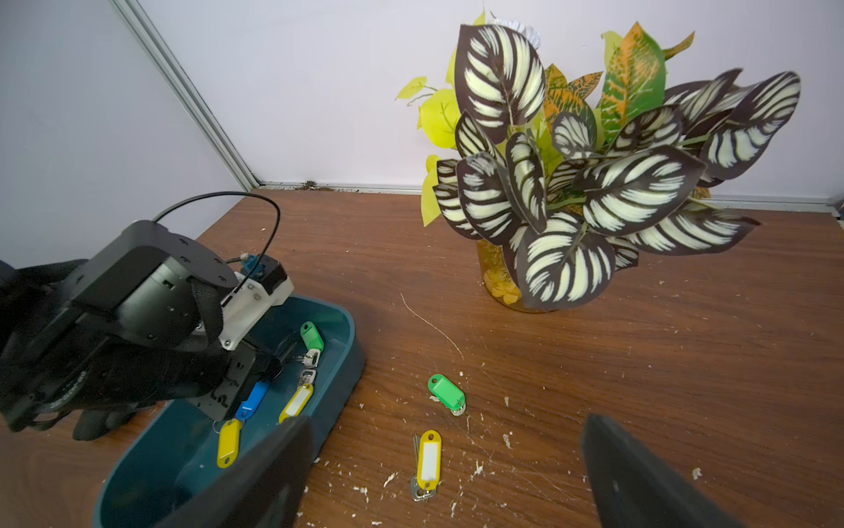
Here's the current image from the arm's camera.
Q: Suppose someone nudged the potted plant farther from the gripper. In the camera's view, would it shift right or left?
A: right
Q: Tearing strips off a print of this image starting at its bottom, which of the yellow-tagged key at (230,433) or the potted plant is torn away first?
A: the yellow-tagged key
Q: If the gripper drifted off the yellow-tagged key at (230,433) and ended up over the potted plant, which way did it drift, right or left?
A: right
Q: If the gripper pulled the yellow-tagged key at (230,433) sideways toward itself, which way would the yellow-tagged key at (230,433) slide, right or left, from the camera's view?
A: right
